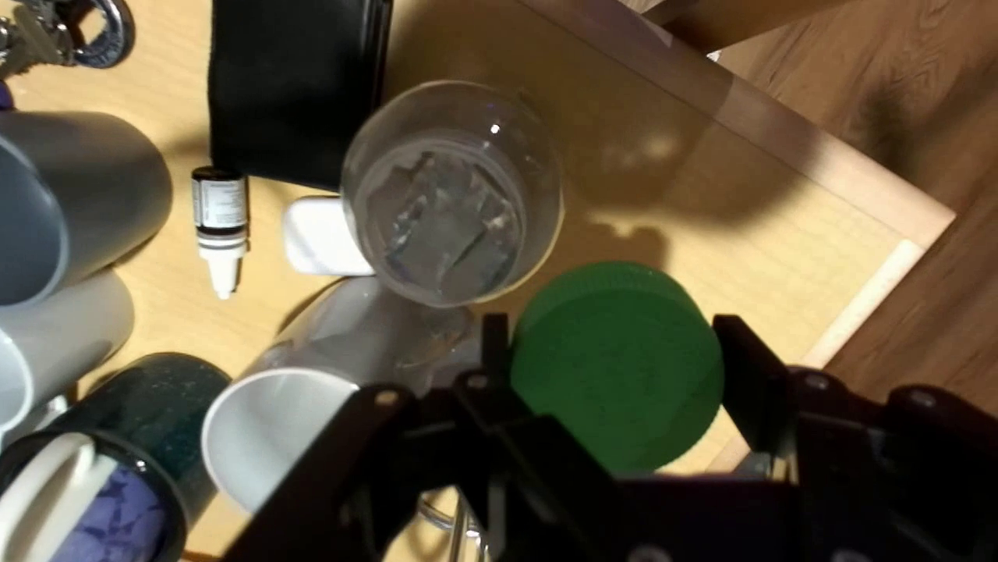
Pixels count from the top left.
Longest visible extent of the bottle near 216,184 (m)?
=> 0.08 metres.
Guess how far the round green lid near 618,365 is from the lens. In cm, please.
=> 15 centimetres.
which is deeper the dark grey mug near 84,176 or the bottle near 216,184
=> The bottle.
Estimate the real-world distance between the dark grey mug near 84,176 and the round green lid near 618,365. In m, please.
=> 0.26 metres.
